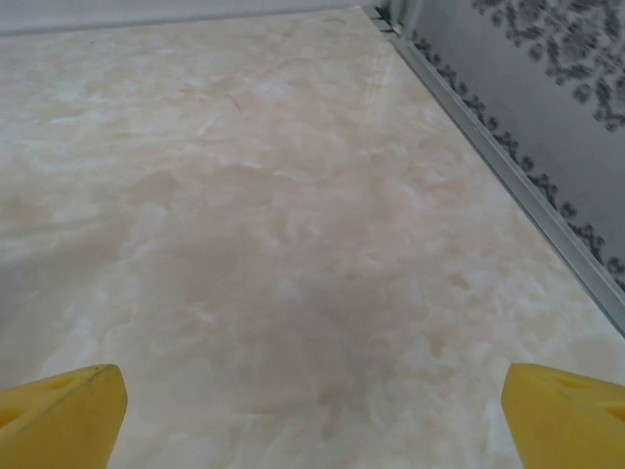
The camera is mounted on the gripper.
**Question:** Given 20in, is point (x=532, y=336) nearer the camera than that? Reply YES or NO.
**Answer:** YES

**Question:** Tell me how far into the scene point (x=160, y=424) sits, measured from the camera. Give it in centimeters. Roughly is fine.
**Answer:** Roughly 18cm from the viewpoint.

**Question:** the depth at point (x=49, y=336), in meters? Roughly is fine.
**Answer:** Around 0.20m.

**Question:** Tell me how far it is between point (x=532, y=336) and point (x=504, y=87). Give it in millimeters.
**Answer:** My estimate is 250mm.

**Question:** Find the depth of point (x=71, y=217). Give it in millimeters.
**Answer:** That's 247mm.

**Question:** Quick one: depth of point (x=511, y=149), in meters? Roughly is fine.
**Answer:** Point (x=511, y=149) sits about 0.34m away.

